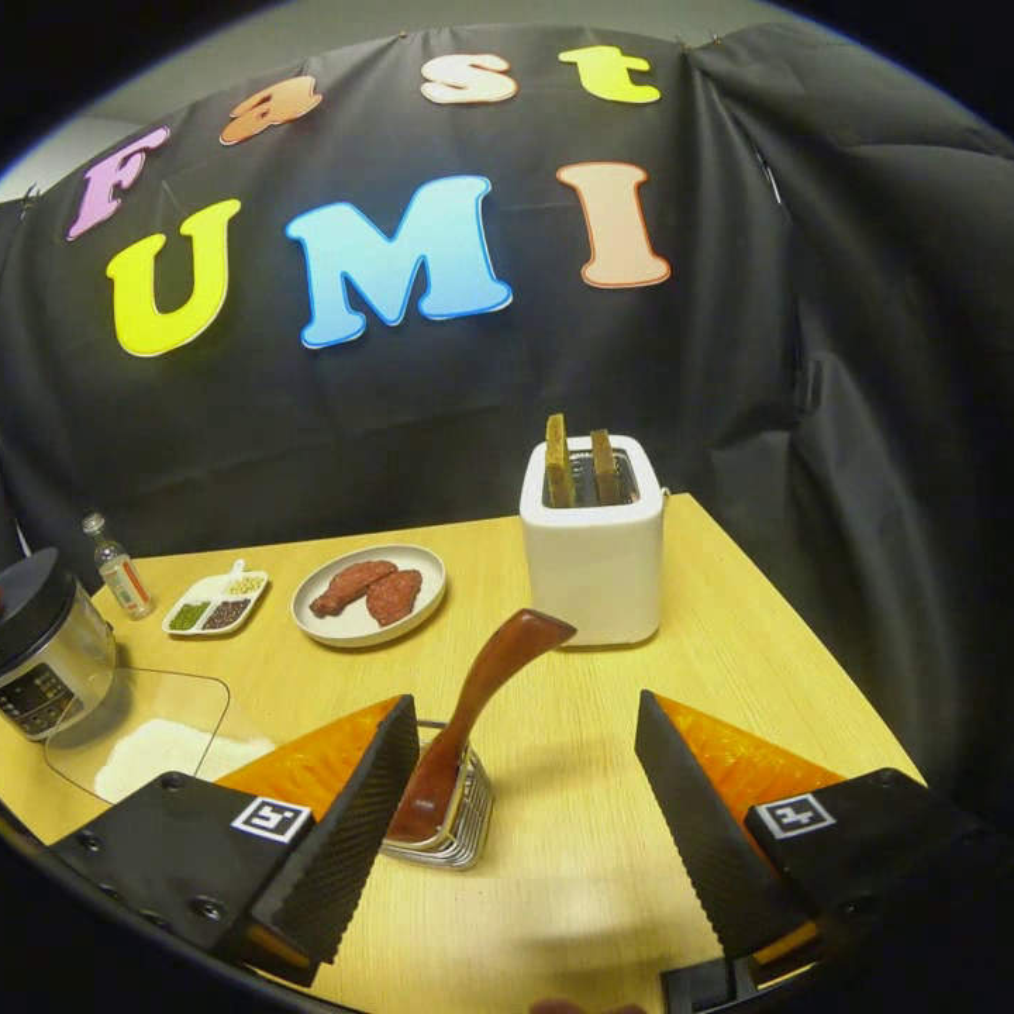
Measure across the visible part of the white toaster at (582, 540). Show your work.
True size ≈ 11.1 cm
Edges: (525, 543), (662, 538)
Apparent size = √((662 − 525)² + (543 − 538)²) = 137 px
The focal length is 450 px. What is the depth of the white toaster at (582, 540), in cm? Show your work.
Distance from the camera = focal length × true size ÷ apparent size = 450 × 11.1 ÷ 137 = 36.5 cm
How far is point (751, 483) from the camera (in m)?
0.77
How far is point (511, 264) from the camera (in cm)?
61.9
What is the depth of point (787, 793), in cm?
7.1
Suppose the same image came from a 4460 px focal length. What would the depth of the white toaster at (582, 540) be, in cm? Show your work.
Distance from the camera = focal length × true size ÷ apparent size = 4460 × 11.1 ÷ 137 = 361.4 cm
